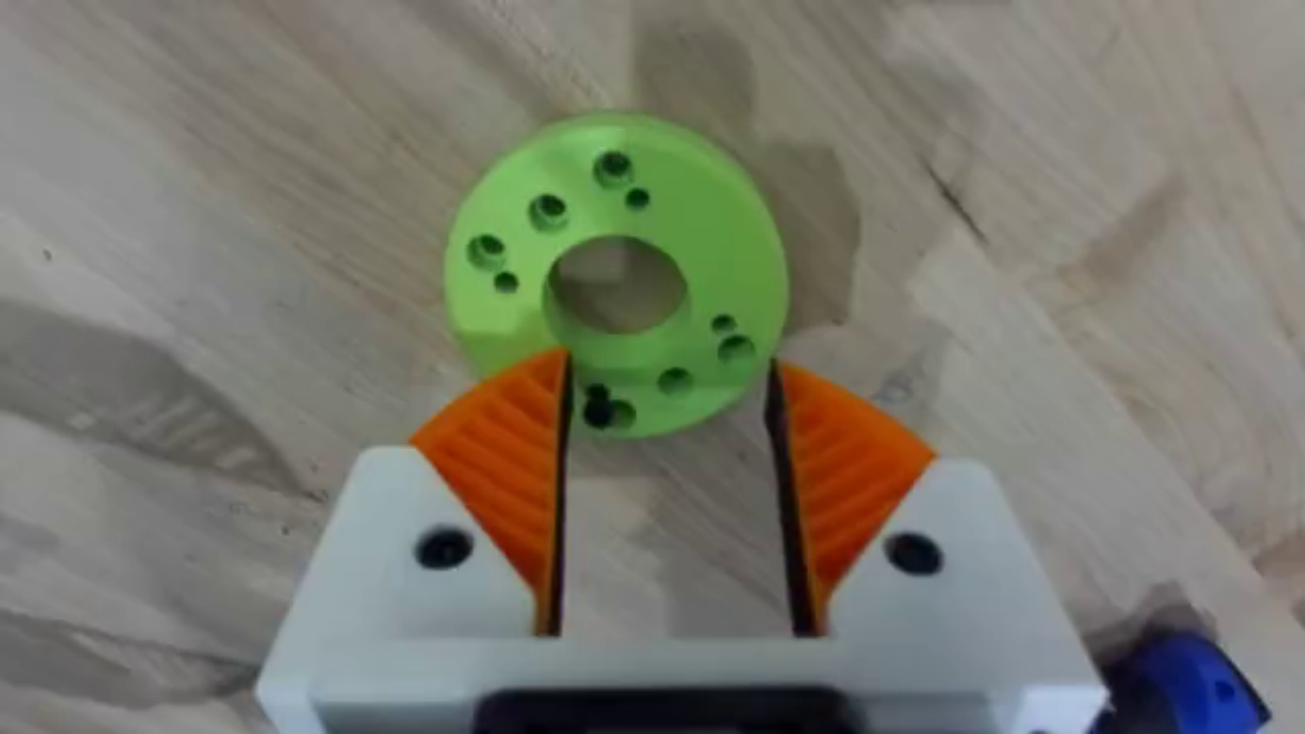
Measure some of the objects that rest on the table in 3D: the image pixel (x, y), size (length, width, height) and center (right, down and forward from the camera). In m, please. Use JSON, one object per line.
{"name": "green round plastic disc", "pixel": [578, 180], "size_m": [0.084, 0.080, 0.020], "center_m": [-0.007, -0.025, 0.195]}

